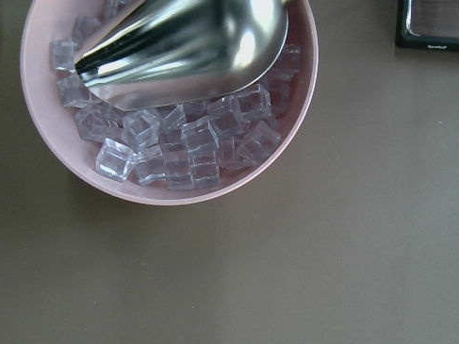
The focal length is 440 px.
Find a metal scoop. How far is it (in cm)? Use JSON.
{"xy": [165, 52], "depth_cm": 30.6}
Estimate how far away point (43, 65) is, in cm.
31.9
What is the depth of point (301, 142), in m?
0.393
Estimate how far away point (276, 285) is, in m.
0.388
